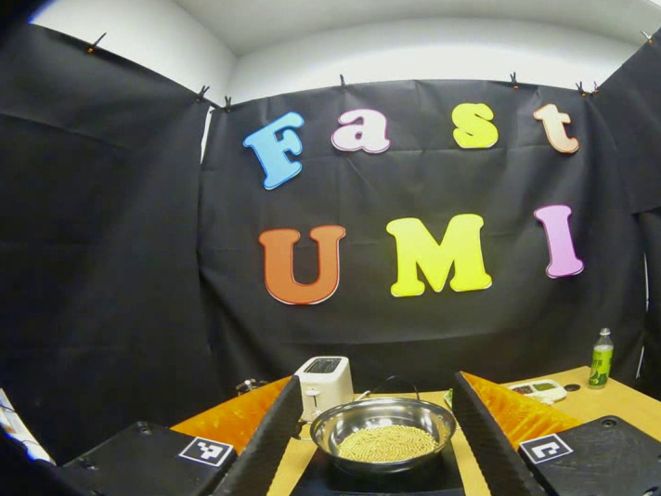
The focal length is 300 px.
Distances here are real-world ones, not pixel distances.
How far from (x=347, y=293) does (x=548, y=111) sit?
1.221 meters

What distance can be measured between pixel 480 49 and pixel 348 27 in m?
1.027

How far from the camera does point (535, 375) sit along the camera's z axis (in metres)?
0.759

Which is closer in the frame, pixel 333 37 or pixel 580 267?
pixel 580 267

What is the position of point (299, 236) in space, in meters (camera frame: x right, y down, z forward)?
(-0.108, -0.045, 1.021)

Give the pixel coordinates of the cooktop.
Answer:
(377, 492)

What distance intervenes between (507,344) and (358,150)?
945 mm

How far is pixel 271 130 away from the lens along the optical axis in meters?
1.111

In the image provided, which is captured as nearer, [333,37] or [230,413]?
[230,413]

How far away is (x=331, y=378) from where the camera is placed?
2.087 feet

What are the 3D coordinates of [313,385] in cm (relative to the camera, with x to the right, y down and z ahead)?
(-5.1, 36.1, 62.2)

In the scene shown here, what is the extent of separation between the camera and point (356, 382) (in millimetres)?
894

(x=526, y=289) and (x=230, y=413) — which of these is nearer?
(x=230, y=413)

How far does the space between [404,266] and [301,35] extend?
2183 mm

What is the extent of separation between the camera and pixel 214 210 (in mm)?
1072

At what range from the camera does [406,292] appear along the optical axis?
3.090ft

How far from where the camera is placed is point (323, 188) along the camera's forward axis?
3.413 ft

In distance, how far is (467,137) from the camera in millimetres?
991
